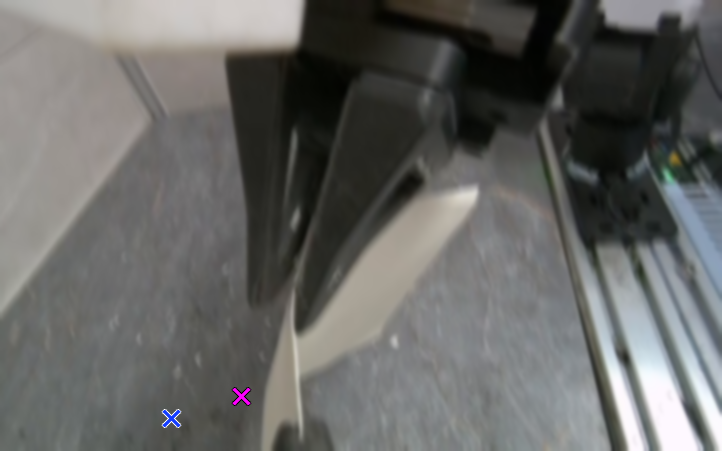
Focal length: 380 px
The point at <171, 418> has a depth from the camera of 34.2 centimeters.
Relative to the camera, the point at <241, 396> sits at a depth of 34.7 centimeters.
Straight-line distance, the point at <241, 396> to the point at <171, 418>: 7.2 centimeters.
